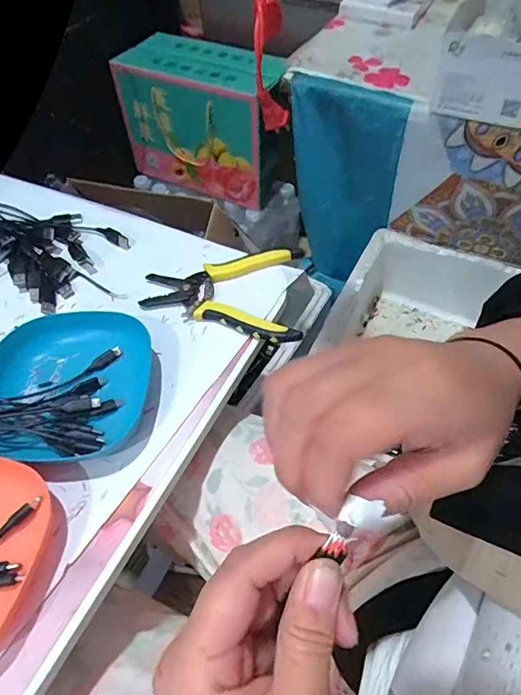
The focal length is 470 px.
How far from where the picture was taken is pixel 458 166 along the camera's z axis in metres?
0.67

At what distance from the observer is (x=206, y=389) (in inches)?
16.52

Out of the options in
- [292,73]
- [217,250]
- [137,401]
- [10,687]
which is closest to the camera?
[10,687]

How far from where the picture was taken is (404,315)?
921mm

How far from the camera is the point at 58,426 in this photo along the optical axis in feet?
1.23

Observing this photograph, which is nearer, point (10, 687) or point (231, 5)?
point (10, 687)

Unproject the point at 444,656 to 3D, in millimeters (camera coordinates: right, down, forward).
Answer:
(101, 169, 260)

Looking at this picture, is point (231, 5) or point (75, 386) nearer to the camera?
point (75, 386)

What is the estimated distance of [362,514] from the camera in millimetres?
183

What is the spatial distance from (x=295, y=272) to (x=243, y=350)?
0.361ft

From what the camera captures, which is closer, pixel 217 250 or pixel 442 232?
pixel 217 250

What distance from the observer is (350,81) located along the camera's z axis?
67.1cm

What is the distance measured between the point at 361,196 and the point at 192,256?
0.42 metres

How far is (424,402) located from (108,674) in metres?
0.33

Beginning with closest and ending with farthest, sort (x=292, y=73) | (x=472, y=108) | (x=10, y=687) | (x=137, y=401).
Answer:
(x=10, y=687)
(x=137, y=401)
(x=472, y=108)
(x=292, y=73)

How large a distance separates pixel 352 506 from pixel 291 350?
2.028ft

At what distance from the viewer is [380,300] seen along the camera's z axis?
92.5 centimetres

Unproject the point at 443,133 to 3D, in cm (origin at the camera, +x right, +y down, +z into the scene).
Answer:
(24.8, -29.0, 64.3)

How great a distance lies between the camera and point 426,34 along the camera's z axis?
746 mm

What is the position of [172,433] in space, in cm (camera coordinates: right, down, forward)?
(-7.3, 7.1, 39.1)

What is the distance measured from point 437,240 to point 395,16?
37.2 centimetres

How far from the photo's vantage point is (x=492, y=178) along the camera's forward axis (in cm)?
67.2

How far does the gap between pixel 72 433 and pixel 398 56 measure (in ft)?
2.27
